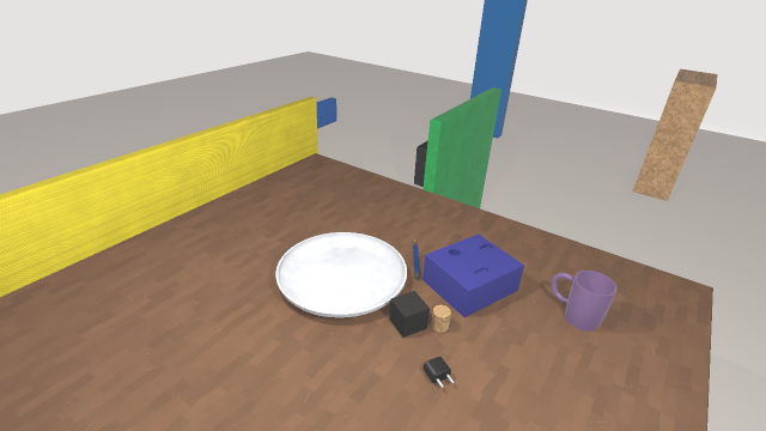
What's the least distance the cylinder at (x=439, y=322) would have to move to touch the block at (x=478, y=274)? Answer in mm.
37
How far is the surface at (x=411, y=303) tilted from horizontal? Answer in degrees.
0
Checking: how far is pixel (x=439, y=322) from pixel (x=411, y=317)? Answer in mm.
57
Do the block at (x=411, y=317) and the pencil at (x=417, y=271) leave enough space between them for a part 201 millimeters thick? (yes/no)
No.
